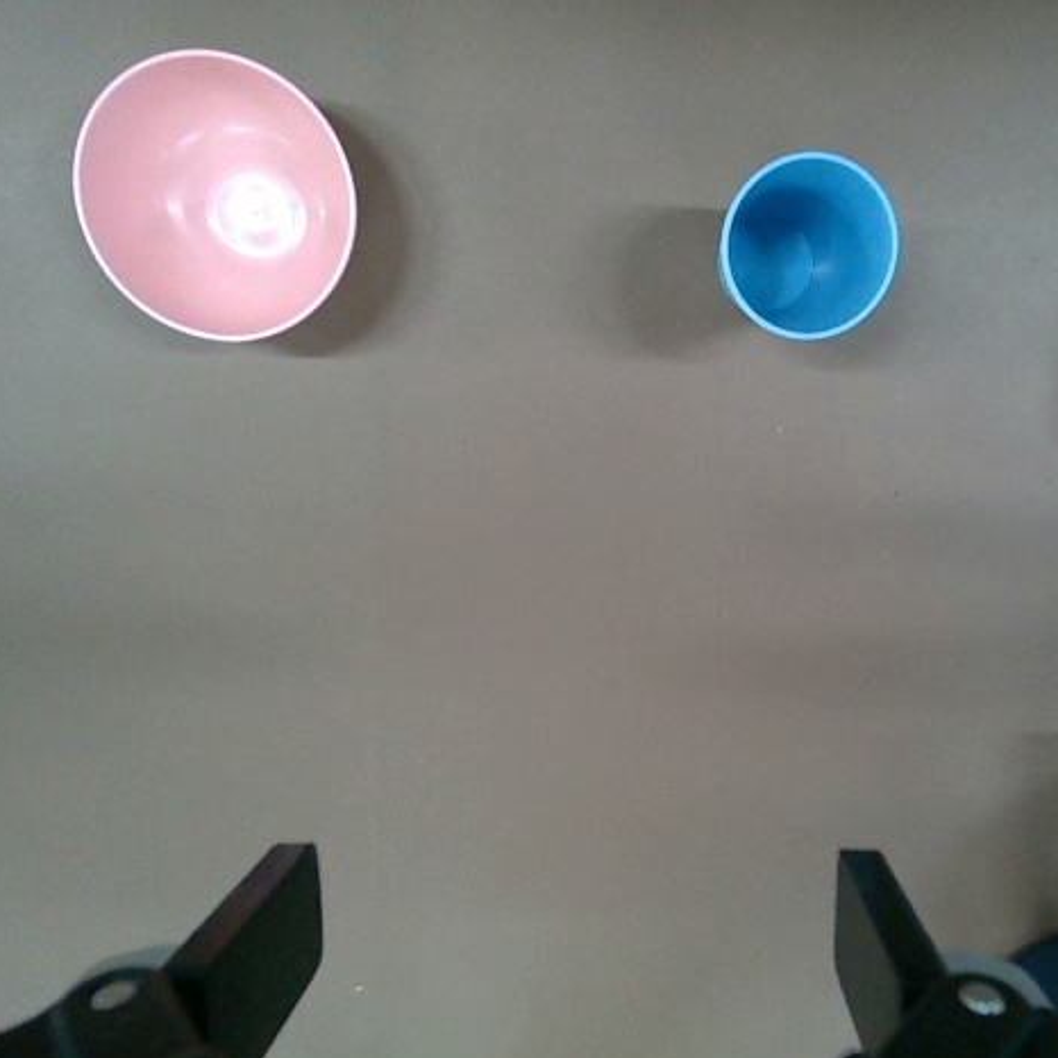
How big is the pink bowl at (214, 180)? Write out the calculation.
Real size ~ 13.4 cm
Edge pixels: (120, 288), (308, 101)
Apparent size = sqrt((308 - 120)**2 + (288 - 101)**2) = 265 px
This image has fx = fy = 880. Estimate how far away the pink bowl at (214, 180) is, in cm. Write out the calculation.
Depth = focal length * real size / apparent size = 880 * 13.4 / 265 = 44.5 cm
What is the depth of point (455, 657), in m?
0.551
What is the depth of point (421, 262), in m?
0.494
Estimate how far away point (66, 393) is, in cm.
49.8
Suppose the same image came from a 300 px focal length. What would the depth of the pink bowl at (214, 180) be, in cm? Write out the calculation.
Depth = focal length * real size / apparent size = 300 * 13.4 / 265 = 15.2 cm
